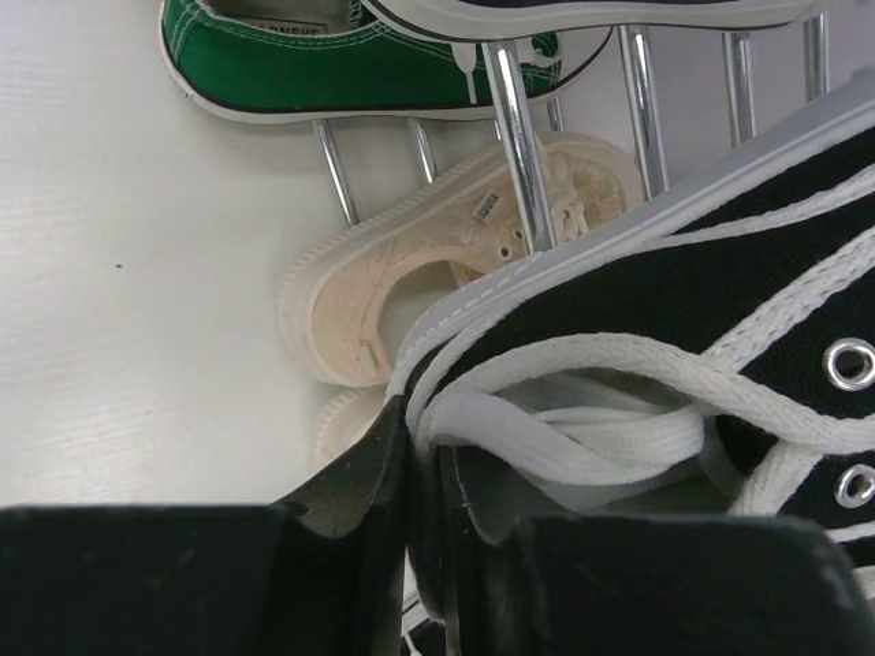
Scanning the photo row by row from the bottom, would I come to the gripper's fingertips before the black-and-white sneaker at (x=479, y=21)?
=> yes
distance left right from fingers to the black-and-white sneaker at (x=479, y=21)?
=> right: 0.014 m
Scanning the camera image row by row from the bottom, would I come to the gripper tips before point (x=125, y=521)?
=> no
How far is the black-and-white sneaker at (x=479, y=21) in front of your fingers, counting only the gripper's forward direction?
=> 0.056 m
